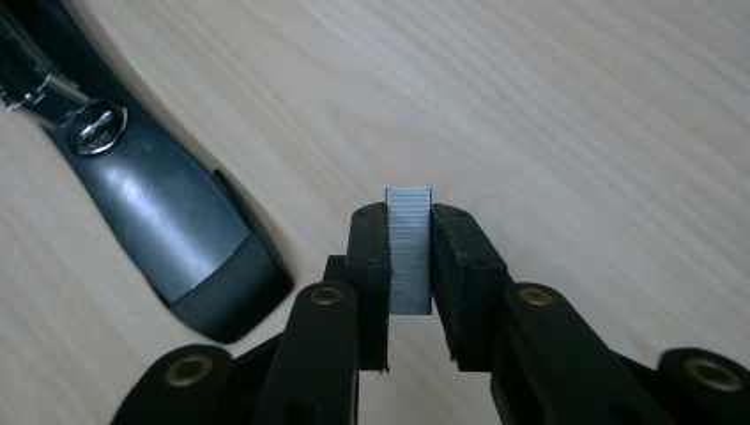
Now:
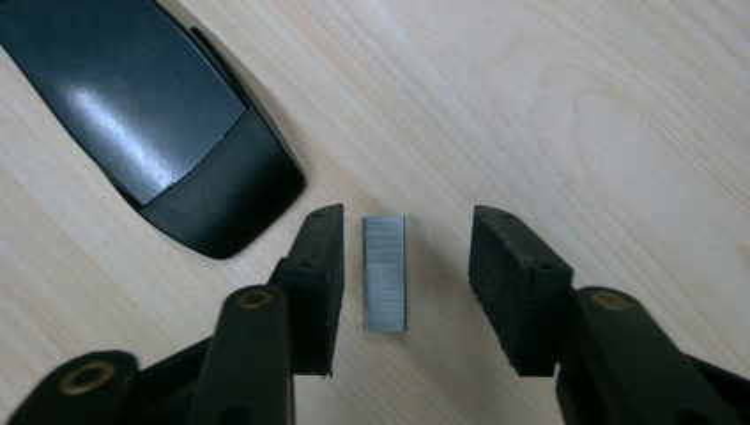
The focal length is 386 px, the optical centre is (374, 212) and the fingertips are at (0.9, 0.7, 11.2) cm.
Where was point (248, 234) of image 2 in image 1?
[248, 324]
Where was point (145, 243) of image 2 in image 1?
[169, 330]
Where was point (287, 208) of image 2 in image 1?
[278, 303]
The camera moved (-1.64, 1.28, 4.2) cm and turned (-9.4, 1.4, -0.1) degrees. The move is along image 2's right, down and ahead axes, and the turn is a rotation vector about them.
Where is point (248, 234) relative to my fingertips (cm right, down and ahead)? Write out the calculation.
Same point in image 1: (248, 324)
Lens distortion: small
Without the rotation = (248, 324) rotated by (9.4, -1.4, 0.1) degrees = (242, 258)
Shift in y = 258 - 234 = 24 px
Pixels from centre = 258 - 212 = 46 px
Depth = (focal length · move down - pixels from centre · move ahead) / shift = (386 · 1.28 - 46 · 4.2) / 24 = (494.08 - 193.2) / 24 = 300.88 / 24 = 12.5 cm
Right of the camera = (x - centre x) · depth / focal length = (248 - 374) · 12.5 / 386 = -4.1 cm
Down from the camera = (y - centre y) · depth / focal length = (234 - 212) · 12.5 / 386 = 0.7 cm
From the fingertips = (right, down, depth) - fingertips = (-4.1, 0.7, 12.5) - (0.9, 0.7, 11.2) = (-5.0, 0.0, 1.3) cm
Between the fingers? maybe
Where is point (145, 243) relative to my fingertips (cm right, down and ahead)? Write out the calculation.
Same point in image 1: (169, 330)
Lens distortion: small
Without the rotation = (169, 330) rotated by (9.4, -1.4, 0.1) degrees = (164, 264)
Shift in y = 264 - 243 = 21 px
Pixels from centre = 264 - 212 = 52 px
Depth = (focal length · move down - pixels from centre · move ahead) / shift = (386 · 1.28 - 52 · 4.2) / 21 = (494.08 - 218.4) / 21 = 275.68 / 21 = 13.1 cm
Right of the camera = (x - centre x) · depth / focal length = (145 - 374) · 13.1 / 386 = -7.8 cm
Down from the camera = (y - centre y) · depth / focal length = (243 - 212) · 13.1 / 386 = 1.1 cm
From the fingertips = (right, down, depth) - fingertips = (-7.8, 1.1, 13.1) - (0.9, 0.7, 11.2) = (-8.7, 0.4, 1.9) cm
Between the fingers? no
